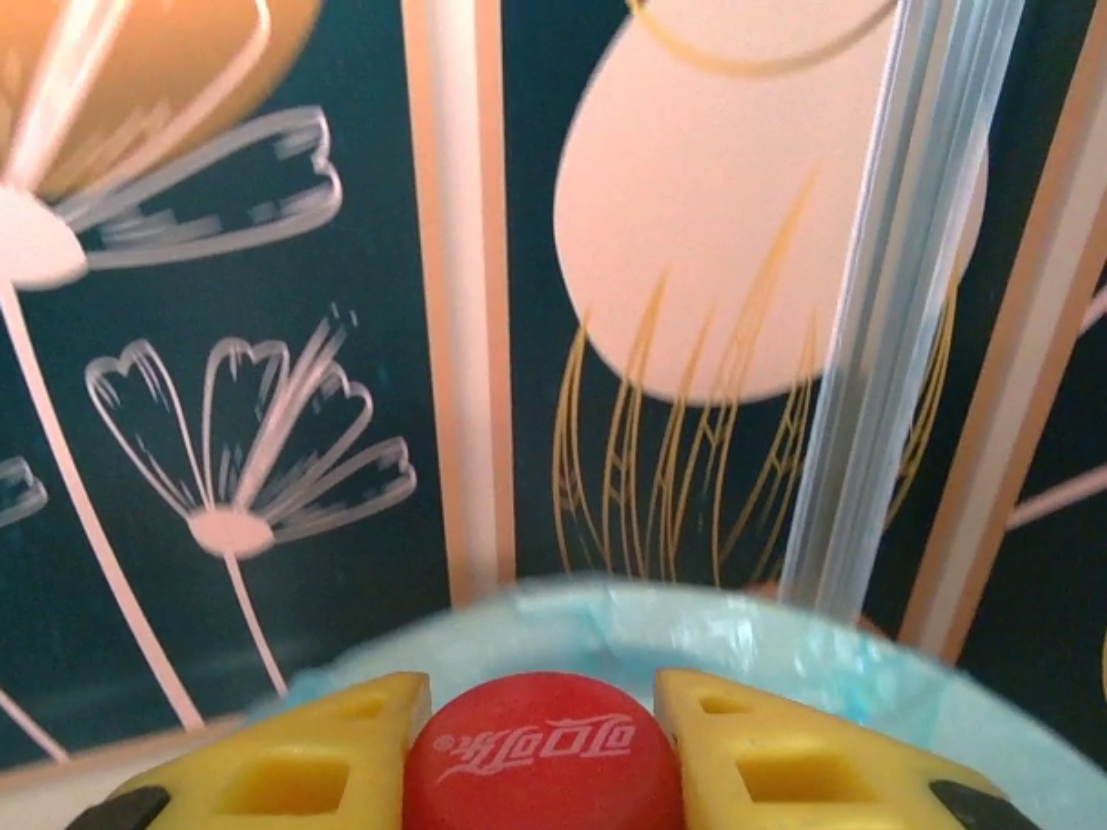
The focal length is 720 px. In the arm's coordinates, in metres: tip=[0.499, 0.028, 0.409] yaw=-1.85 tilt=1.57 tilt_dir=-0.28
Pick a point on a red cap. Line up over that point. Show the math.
Red cap: pixel (543, 801)
Where the gripper would land: (539, 709)
Error right in the image ≈ 0.000 m
Error up in the image ≈ -0.020 m
Image right, in the arm's axes = (cos(yaw), sin(yaw)) = (cos(-1.85), sin(-1.85)) = (-0.276, -0.961)
Image up, in the arm's axes = (-sin(yaw), cos(yaw)) = (0.961, -0.276)
Move = error right × image right + error up × image up = 0.000 × (-0.276, -0.961) + (-0.020) × (0.961, -0.276) = (-0.019, 0.006) m
Goal = tip + move = (0.499, 0.028) + (-0.019, 0.006) = (0.480, 0.034) m
Distance to move = √((-0.019)² + 0.006²) = 0.01992 m
Already lined up (within 0.02 m)? 0.01992 < 0.02, so yes
